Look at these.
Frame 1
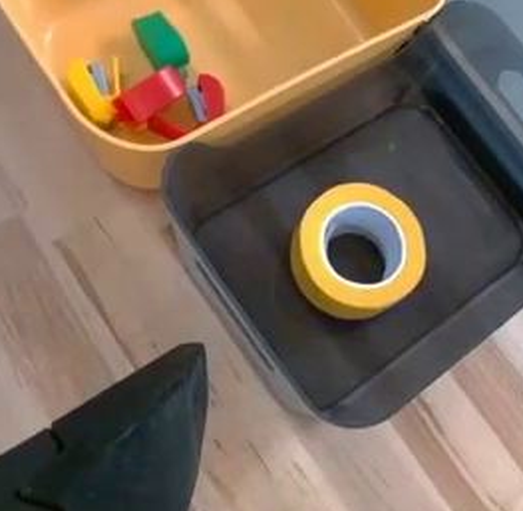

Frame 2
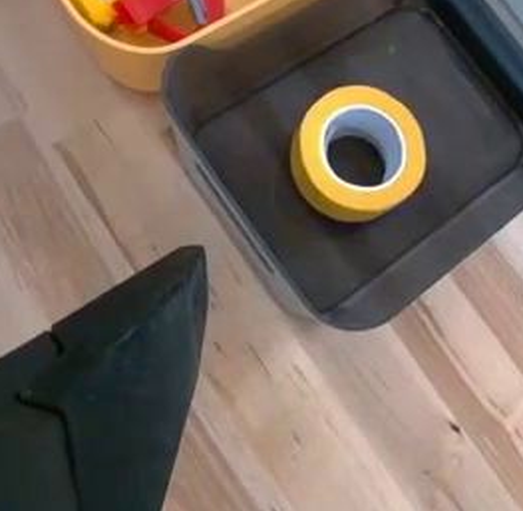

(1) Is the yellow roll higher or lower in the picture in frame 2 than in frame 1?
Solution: higher
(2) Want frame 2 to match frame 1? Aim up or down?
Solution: up
